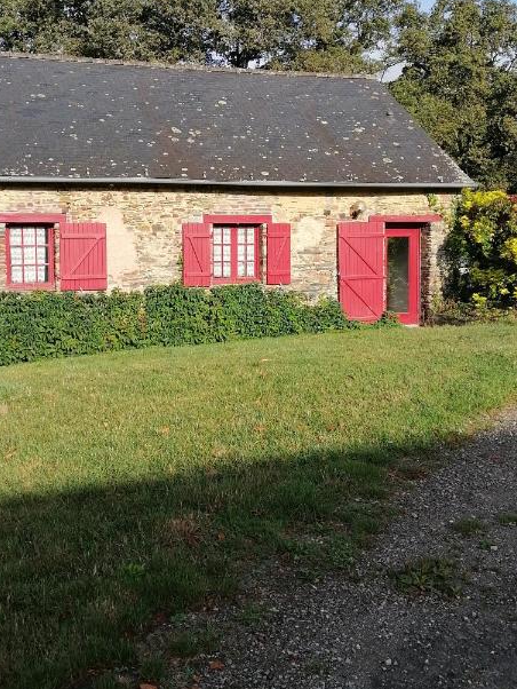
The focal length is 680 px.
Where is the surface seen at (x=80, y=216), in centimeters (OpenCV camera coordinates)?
(-346, -248, 1296)

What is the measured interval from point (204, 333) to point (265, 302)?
148 centimetres

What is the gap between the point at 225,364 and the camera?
9956mm

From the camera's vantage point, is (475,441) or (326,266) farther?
(326,266)

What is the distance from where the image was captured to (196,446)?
6.14m

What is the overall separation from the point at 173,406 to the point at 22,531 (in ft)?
10.4

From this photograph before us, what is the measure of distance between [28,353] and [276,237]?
18.0ft

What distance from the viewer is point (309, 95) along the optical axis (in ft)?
56.5

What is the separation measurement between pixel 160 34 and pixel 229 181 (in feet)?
55.0

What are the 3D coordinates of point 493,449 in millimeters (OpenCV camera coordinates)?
(2040, 898, 6139)

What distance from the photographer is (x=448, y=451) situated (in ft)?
20.0

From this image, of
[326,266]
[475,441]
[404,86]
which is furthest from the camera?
[404,86]

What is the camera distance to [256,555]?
4194mm

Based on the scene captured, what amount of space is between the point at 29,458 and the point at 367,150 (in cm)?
1180

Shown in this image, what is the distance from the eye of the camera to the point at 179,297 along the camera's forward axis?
13400 millimetres

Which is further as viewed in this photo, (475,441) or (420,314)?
(420,314)

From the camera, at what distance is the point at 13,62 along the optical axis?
15.7m

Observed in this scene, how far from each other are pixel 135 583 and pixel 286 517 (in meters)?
1.25

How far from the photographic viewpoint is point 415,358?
9.71 meters

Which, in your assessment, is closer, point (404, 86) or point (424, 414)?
point (424, 414)

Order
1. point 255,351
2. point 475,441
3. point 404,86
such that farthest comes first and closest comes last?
point 404,86 > point 255,351 > point 475,441

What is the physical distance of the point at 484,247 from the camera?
47.4 feet

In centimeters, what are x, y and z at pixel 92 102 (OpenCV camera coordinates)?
(-378, -550, 1494)
